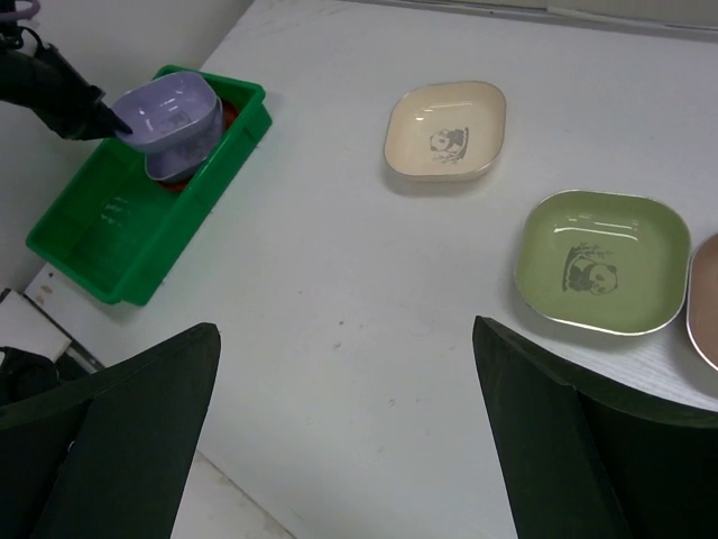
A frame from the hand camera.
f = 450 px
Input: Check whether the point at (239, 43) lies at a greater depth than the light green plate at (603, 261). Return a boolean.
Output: true
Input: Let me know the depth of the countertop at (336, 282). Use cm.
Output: 52.8 cm
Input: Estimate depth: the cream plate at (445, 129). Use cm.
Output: 56.9 cm
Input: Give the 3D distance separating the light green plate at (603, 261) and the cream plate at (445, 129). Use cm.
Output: 25.4 cm
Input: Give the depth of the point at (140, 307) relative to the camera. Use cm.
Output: 61.2 cm
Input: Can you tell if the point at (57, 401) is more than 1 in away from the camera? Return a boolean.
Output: true
